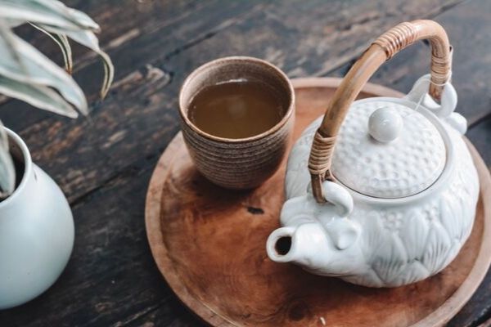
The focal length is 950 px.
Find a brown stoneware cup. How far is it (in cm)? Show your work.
Pixel: (238, 151)
Endpoints: (238, 56), (238, 189)
Apparent span = 189 - 56 = 133 px
Real span ≈ 9.7 cm
Distance from the camera = focal length * real span / apparent span = 950 * 9.7 / 133 = 69.3 cm
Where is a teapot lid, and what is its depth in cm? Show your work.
Pixel: (387, 150)
Endpoints: (336, 142), (445, 159)
Apparent span = sqrt((445 - 336)^2 + (159 - 142)^2) = 110 px
Real span ≈ 7.1 cm
Distance from the camera = focal length * real span / apparent span = 950 * 7.1 / 110 = 61.3 cm
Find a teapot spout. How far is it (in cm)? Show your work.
Pixel: (318, 248)
Endpoints: (266, 243), (361, 252)
Apparent span = sqrt((361 - 266)^2 + (252 - 243)^2) = 95 px
Real span ≈ 6.1 cm
Distance from the camera = focal length * real span / apparent span = 950 * 6.1 / 95 = 61.0 cm
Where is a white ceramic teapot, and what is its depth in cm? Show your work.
Pixel: (382, 177)
Endpoints: (343, 278), (439, 25)
Apparent span = sqrt((439 - 343)^2 + (278 - 25)^2) = 271 px
Real span ≈ 17.5 cm
Distance from the camera = focal length * real span / apparent span = 950 * 17.5 / 271 = 61.3 cm
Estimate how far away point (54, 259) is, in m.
0.681
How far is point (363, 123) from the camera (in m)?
0.633
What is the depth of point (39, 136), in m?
0.812
